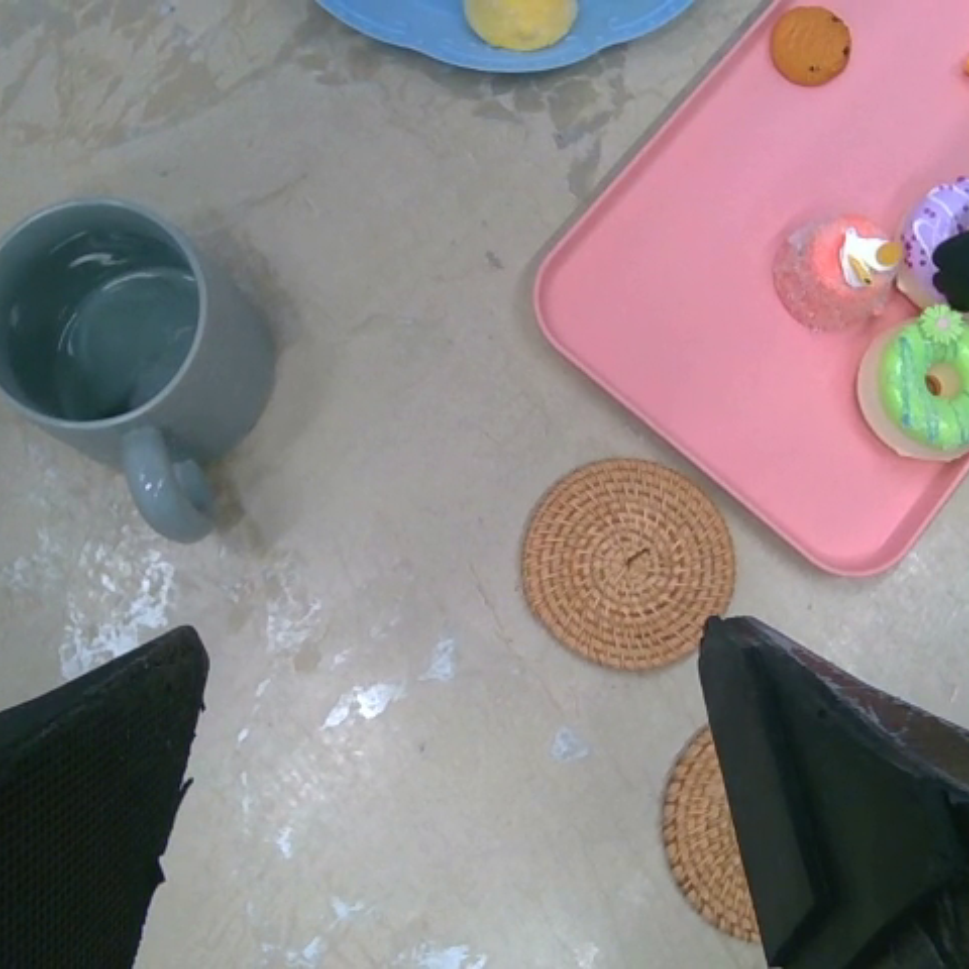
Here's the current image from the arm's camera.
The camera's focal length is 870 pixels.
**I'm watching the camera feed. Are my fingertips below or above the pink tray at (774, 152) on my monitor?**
Below.

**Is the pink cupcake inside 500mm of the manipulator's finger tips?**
Yep.

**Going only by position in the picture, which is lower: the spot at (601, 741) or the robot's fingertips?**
The spot at (601, 741).

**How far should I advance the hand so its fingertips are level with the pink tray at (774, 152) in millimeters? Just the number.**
341

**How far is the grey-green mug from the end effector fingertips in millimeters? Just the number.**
316

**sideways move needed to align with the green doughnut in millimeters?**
right 208

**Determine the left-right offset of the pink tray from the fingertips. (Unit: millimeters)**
right 141

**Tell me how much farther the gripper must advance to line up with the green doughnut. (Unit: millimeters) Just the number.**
209

